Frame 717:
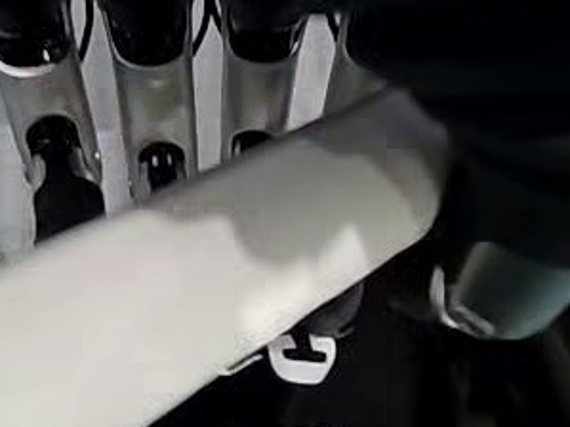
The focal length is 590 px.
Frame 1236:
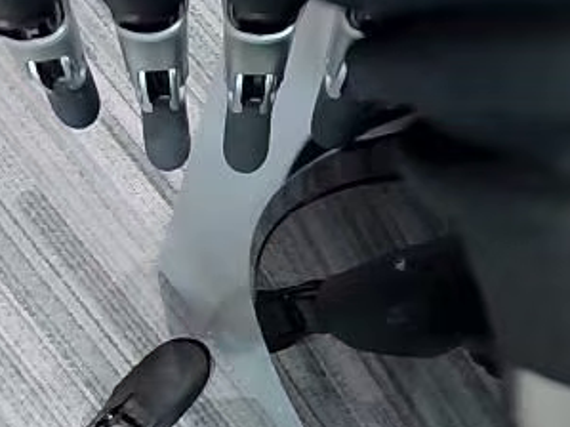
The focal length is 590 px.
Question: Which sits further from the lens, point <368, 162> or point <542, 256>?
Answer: point <368, 162>

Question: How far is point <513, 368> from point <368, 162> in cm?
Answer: 14.3 centimetres

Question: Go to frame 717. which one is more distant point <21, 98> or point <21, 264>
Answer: point <21, 98>

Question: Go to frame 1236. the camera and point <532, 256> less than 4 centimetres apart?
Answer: nope

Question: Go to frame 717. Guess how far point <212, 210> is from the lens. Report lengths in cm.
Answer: 8.2 centimetres

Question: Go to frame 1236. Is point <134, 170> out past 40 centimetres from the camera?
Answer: yep

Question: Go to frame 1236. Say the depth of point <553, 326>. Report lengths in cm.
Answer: 7.1 centimetres

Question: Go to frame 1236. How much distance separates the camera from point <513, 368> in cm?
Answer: 7.9 centimetres

